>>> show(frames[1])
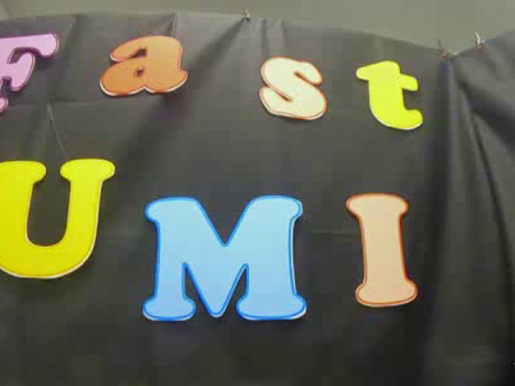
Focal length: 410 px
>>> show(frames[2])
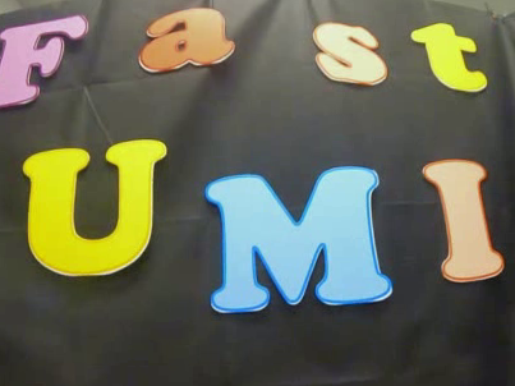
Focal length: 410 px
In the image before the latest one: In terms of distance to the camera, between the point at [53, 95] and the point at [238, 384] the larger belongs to the point at [53, 95].
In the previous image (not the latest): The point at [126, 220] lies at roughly 83 cm from the camera.
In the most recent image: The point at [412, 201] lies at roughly 78 cm from the camera.
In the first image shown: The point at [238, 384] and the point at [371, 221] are 50 cm apart.
